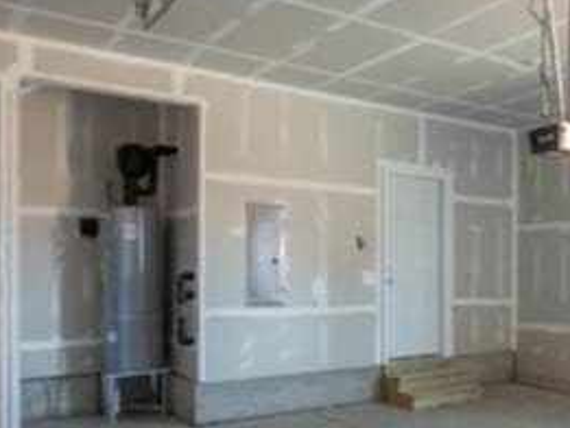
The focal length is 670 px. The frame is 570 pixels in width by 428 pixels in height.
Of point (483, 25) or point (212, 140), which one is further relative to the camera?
point (212, 140)

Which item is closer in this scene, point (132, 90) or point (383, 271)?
point (132, 90)

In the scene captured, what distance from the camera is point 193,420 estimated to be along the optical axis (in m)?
5.59

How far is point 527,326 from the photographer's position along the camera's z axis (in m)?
6.79

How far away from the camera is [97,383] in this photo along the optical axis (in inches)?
246

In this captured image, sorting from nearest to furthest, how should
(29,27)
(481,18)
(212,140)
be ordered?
(481,18) < (29,27) < (212,140)

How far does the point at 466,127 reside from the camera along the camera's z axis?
687cm

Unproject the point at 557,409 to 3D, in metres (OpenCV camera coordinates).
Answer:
(2.45, 1.77, 5.57)

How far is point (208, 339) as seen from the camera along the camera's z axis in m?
5.64

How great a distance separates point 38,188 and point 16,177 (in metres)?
1.24

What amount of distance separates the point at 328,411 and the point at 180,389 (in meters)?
1.28

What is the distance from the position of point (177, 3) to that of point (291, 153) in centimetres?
208

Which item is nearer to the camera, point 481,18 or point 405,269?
point 481,18

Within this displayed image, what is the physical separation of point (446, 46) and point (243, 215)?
2237 mm

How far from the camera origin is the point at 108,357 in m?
6.02

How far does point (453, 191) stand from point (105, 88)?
11.1 feet

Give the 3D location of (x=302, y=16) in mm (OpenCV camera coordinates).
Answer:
(139, -1195, 4229)

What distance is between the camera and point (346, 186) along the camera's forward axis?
6263 mm

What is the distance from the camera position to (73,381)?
6187mm

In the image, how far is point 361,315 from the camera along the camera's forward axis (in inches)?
246

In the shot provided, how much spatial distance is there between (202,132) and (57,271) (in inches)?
70.0

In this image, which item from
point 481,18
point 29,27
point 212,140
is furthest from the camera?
point 212,140

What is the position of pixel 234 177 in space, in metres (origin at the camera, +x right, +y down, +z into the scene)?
(-0.37, -0.29, 5.81)
